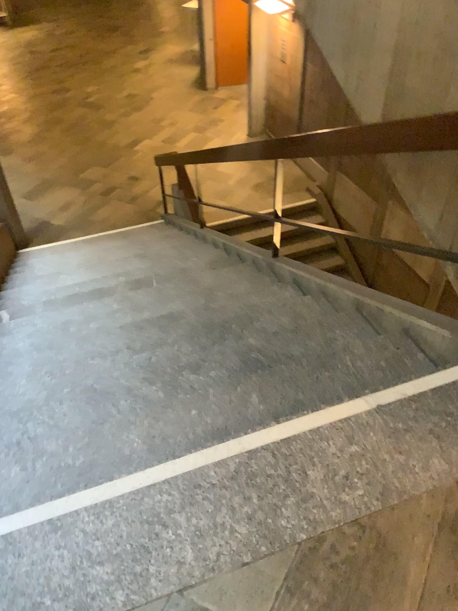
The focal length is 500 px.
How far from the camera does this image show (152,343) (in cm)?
251

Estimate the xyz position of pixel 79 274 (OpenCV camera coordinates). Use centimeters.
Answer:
(-129, -21, 436)

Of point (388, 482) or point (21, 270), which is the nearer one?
point (388, 482)

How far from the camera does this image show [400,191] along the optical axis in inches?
85.7

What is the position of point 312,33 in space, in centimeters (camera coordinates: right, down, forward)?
(43, -135, 257)

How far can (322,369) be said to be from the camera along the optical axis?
1967 millimetres

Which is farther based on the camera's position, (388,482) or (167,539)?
(388,482)

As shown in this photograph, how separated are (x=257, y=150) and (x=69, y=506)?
6.54 ft

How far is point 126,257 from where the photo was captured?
4695 mm

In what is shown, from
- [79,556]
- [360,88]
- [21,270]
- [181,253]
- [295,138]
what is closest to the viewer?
[79,556]

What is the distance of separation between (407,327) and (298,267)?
98 centimetres

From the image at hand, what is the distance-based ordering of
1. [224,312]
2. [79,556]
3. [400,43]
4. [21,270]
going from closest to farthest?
[79,556] < [400,43] < [224,312] < [21,270]

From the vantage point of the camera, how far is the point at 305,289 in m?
2.84

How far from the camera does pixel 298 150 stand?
8.07ft

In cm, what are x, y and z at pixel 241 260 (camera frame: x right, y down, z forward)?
(10, -29, 375)

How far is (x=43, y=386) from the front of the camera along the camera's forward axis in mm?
2275

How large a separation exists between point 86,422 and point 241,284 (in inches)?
61.3

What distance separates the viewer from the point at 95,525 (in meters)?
1.35

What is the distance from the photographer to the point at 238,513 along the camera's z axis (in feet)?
4.49

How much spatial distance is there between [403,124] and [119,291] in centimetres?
234

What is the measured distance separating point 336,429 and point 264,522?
0.37 meters

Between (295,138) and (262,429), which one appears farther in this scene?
(295,138)

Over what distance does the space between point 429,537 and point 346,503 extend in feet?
0.72
